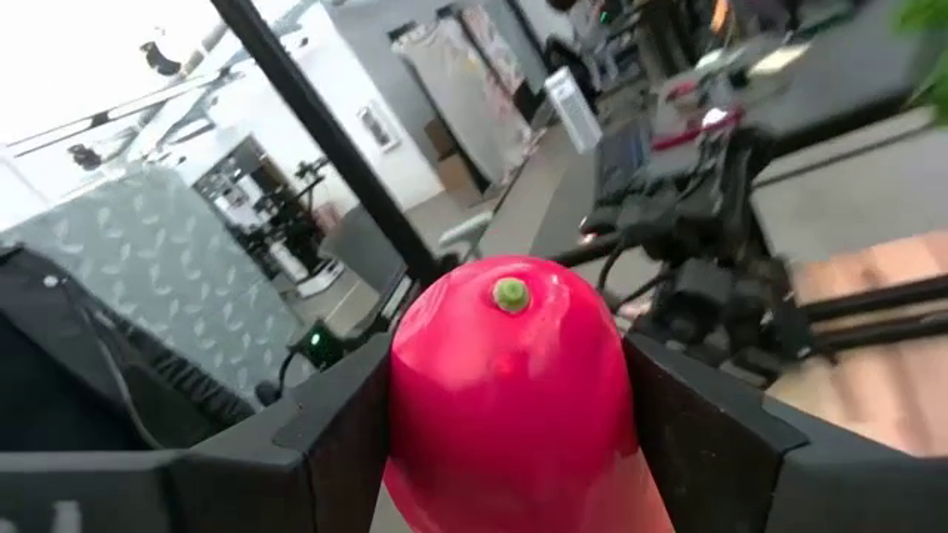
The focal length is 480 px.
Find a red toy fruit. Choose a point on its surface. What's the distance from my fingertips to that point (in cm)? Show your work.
Where the fingertips would meet: pixel (516, 350), depth: about 10.9 cm
Red toy fruit: pixel (514, 461), depth: about 8.1 cm
Forward = object depth - fingertip depth = 8.1 - 10.9 = -2.8 cm
Right of the fingertips: about -0.3 cm
Down from the fingertips: about 1.4 cm
Distance = sqrt(forward^2 + right^2 + down^2) = sqrt((-2.8)^2 + (-0.3)^2 + 1.4^2) = 3.1 cm
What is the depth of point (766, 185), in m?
2.35
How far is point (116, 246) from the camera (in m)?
1.88
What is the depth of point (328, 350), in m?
0.83
